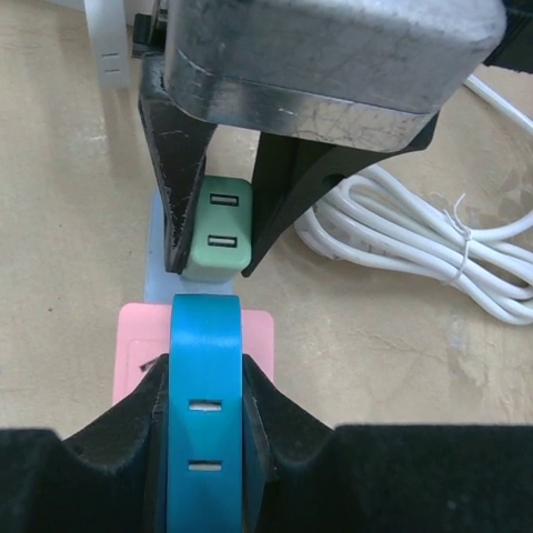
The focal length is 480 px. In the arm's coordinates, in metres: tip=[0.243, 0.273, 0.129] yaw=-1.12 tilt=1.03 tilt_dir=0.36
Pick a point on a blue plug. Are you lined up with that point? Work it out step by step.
Blue plug: pixel (205, 422)
Going straight down, the gripper lands at: (176, 365)
Gap right in the image ~ -0.006 m (as if seen from straight overhead; perspective puts the point's pixel right of the landing spot)
Gap up in the image ~ -0.015 m
Image right, in the arm's axes = (cos(yaw), sin(yaw)) = (cos(-1.12), sin(-1.12)) = (0.436, -0.900)
Image up, in the arm's axes = (-sin(yaw), cos(yaw)) = (0.900, 0.436)
Move = gap right * image right + gap up * image up = -0.006 * (0.436, -0.900) + (-0.015) * (0.900, 0.436) = (-0.016, -0.001) m
Goal = tip + move = (0.243, 0.273) + (-0.016, -0.001) = (0.227, 0.272) m
Length of the move = sqrt((-0.016)**2 + (-0.001)**2) = 0.016 m
Lined up (within 0.02 m)? 0.016 < 0.02, so yes
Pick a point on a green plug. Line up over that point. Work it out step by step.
Green plug: pixel (217, 228)
Going straight down, the gripper lands at: (176, 365)
Gap right in the image ~ 0.010 m
Gap up in the image ~ 0.055 m
Image right, in the arm's axes = (cos(yaw), sin(yaw)) = (cos(-1.12), sin(-1.12)) = (0.436, -0.900)
Image up, in the arm's axes = (-sin(yaw), cos(yaw)) = (0.900, 0.436)
Move = gap right * image right + gap up * image up = 0.010 * (0.436, -0.900) + 0.055 * (0.900, 0.436) = (0.054, 0.015) m
Goal = tip + move = (0.243, 0.273) + (0.054, 0.015) = (0.297, 0.288) m
Length of the move = sqrt(0.054**2 + 0.015**2) = 0.056 m
Lined up before moving (within 0.02 m)? 0.056 >= 0.02, so no
